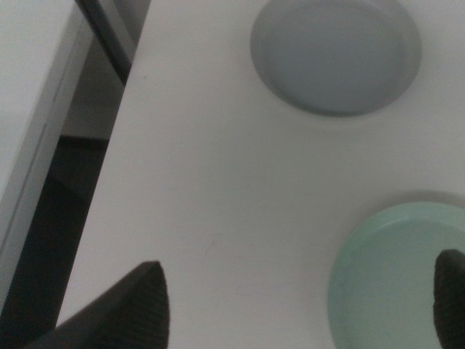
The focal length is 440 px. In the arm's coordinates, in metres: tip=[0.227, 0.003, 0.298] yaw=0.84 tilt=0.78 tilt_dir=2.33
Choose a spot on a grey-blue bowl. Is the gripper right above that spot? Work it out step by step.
Grey-blue bowl: pixel (336, 50)
Where the gripper would land: (278, 343)
Gap right in the image ≈ 0.072 m
Gap up in the image ≈ 0.312 m
Image right, in the arm's axes = (cos(yaw), sin(yaw)) = (cos(0.84), sin(0.84)) = (0.667, 0.745)
Image up, in the arm's axes = (-sin(yaw), cos(yaw)) = (-0.745, 0.667)
Move = gap right × image right + gap up × image up = 0.072 × (0.667, 0.745) + 0.312 × (-0.745, 0.667) = (-0.184, 0.262) m
New position = tip + move = (0.227, 0.003) + (-0.184, 0.262) = (0.043, 0.265) m
Length of the move = √((-0.184)² + 0.262²) = 0.320 m
Lined up (within 0.02 m)? 0.320 ≥ 0.02, so no
